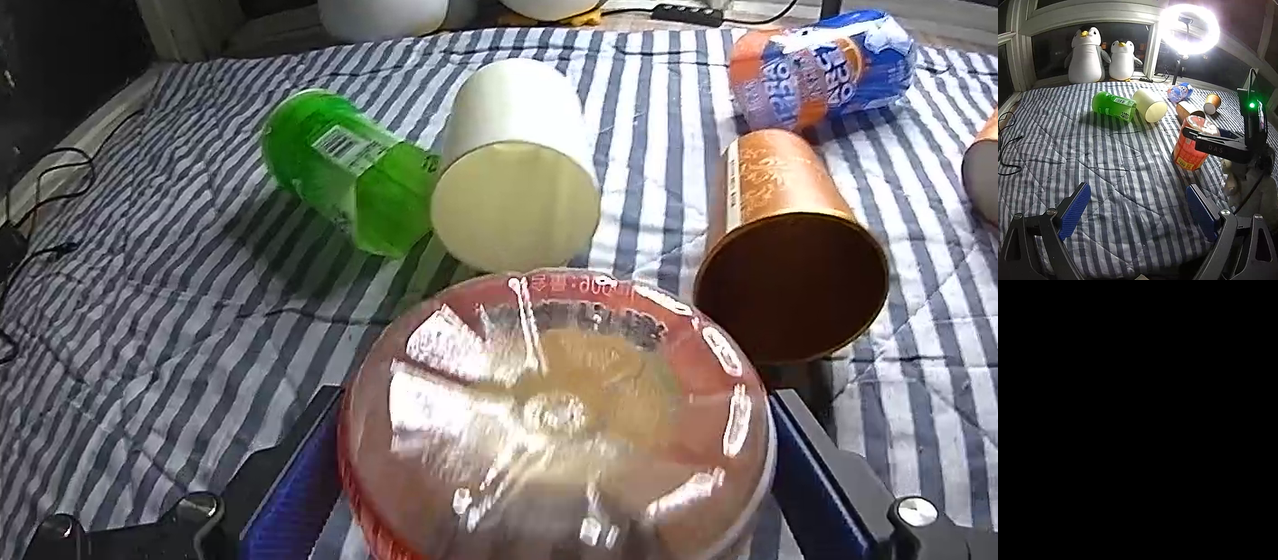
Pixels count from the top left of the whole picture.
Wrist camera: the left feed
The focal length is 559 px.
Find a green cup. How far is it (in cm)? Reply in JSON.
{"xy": [343, 177], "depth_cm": 25.6}
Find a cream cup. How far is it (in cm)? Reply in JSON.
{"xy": [515, 184], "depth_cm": 23.2}
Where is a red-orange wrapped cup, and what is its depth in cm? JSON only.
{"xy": [552, 472], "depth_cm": 8.1}
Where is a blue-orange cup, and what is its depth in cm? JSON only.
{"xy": [823, 76], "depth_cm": 28.9}
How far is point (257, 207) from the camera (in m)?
0.345
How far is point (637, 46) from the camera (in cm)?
43.9
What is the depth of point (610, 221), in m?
0.288
